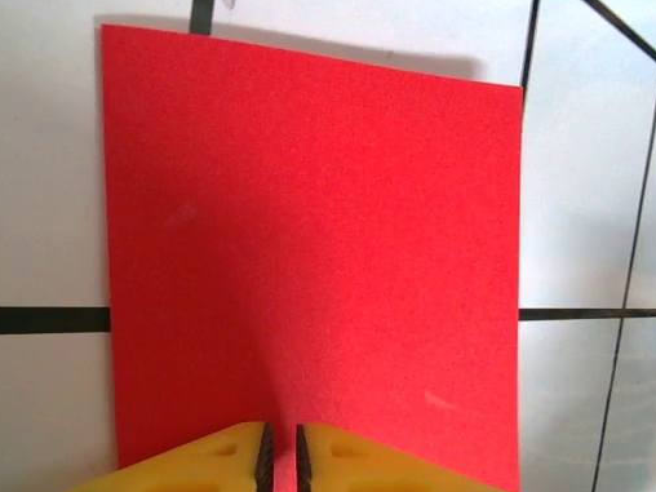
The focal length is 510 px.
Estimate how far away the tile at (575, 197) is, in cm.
16.7
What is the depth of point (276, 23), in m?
0.091
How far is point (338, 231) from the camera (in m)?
0.103
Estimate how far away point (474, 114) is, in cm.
12.0
